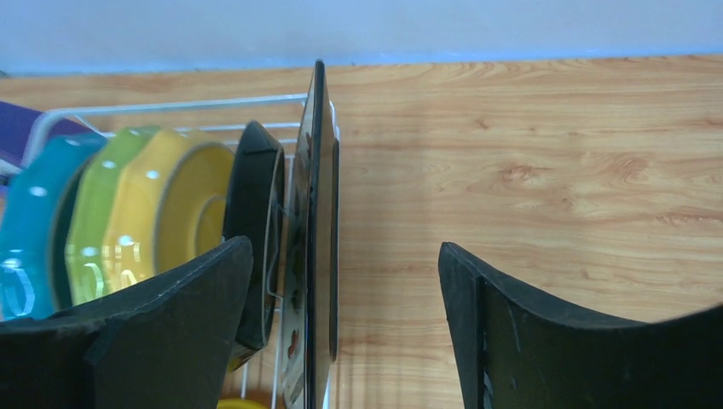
Q: how much to nudge the hand left or right for the rack at column 49, row 118
Use cm.
A: Left by 31.1 centimeters.
Q: Tell me how far the end effector's fingertips are from the yellow plate at column 169, row 206. Use cm.
A: About 16.1 centimeters.
Q: Measure how far the blue-dotted plate at column 43, row 187 is from the gripper's fingertips. Use cm.
A: About 24.1 centimeters.
Q: find the forward offset of the rack at column 49, row 118 from the fingertips along the gripper's axis
Use cm.
A: About 22.0 centimeters.
